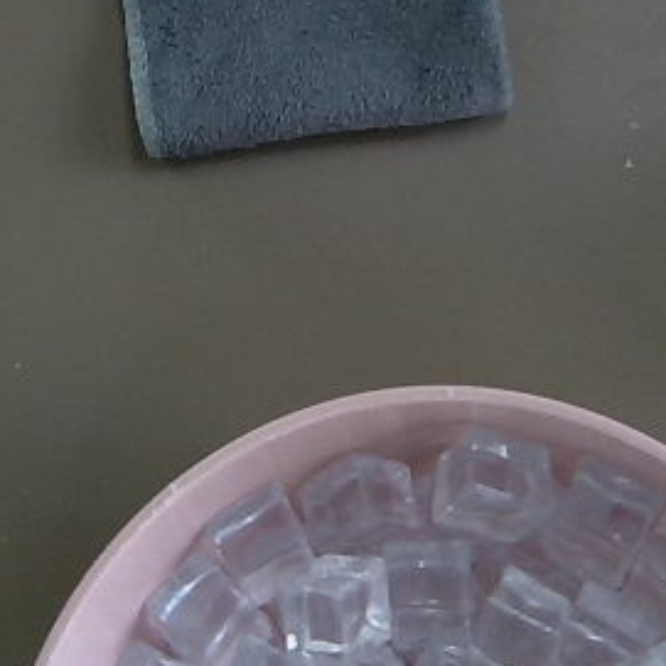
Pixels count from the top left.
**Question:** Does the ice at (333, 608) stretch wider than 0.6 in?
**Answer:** yes

